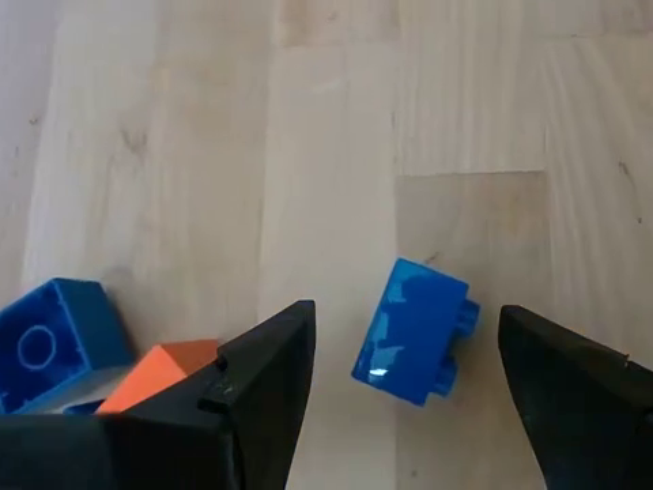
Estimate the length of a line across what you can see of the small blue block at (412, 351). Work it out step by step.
Physical size ≈ 3.1 cm
Edge pixels: (395, 395), (443, 274)
Apparent size = sqrt((443 - 395)^2 + (395 - 274)^2) = 130 px
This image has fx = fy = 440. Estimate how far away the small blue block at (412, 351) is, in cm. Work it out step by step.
Distance from the camera = focal length * physical size / apparent size = 440 * 3.1 / 130 = 10.5 cm
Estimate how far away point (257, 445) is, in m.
0.07
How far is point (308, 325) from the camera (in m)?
0.09
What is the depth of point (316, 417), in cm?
13.7
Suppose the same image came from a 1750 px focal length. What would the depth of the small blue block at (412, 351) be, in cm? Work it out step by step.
Distance from the camera = focal length * physical size / apparent size = 1750 * 3.1 / 130 = 41.7 cm
